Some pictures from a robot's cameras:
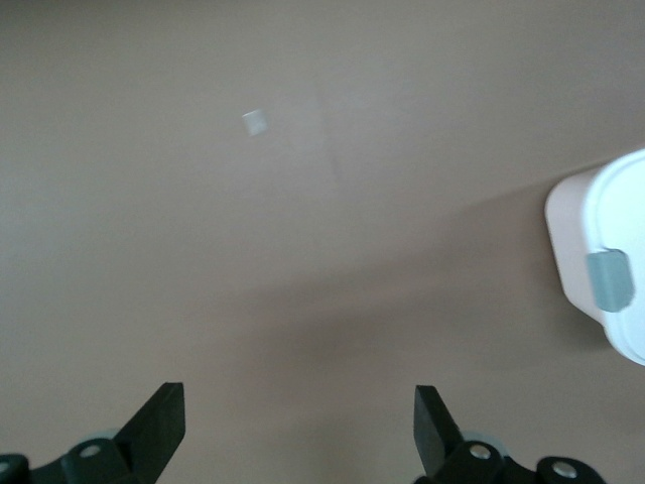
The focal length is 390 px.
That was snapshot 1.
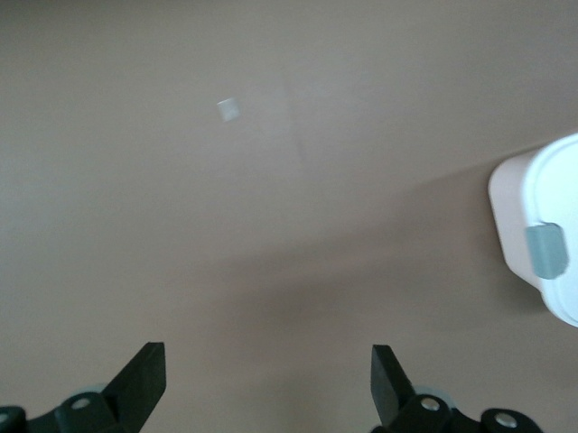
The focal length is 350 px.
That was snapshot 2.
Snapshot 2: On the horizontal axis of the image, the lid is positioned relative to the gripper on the right.
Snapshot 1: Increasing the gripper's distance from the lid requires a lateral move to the left.
